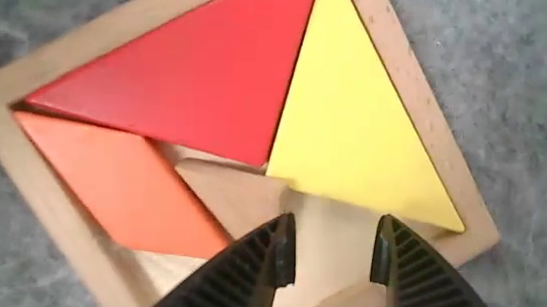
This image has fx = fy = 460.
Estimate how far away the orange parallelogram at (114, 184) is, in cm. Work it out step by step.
Physical span ~ 2.8 cm
Edge pixels: (85, 208), (159, 148)
Apparent span = sqrt((159 - 85)**2 + (208 - 148)**2) = 95 px
Depth = focal length * physical span / apparent span = 460 * 2.8 / 95 = 13.6 cm
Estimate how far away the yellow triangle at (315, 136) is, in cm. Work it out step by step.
Physical span ~ 4.5 cm
Edge pixels: (270, 159), (398, 95)
Apparent span = sqrt((398 - 270)**2 + (159 - 95)**2) = 143 px
Depth = focal length * physical span / apparent span = 460 * 4.5 / 143 = 14.5 cm
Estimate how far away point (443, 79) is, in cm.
15.6
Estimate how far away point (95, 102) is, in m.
0.132
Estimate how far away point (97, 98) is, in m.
0.132
